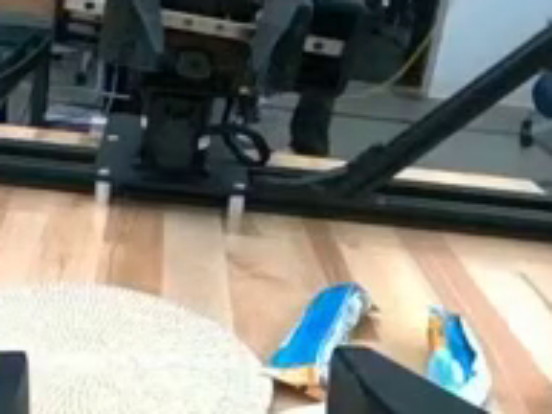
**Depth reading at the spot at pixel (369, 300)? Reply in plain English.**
Approximately 632 mm.

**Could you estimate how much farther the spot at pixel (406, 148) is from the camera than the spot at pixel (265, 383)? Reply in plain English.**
About 293 mm further away.

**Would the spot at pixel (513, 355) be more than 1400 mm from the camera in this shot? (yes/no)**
no

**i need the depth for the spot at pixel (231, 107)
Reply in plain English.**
770 mm or so.

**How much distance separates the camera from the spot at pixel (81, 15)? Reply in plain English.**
It's 567 mm away.

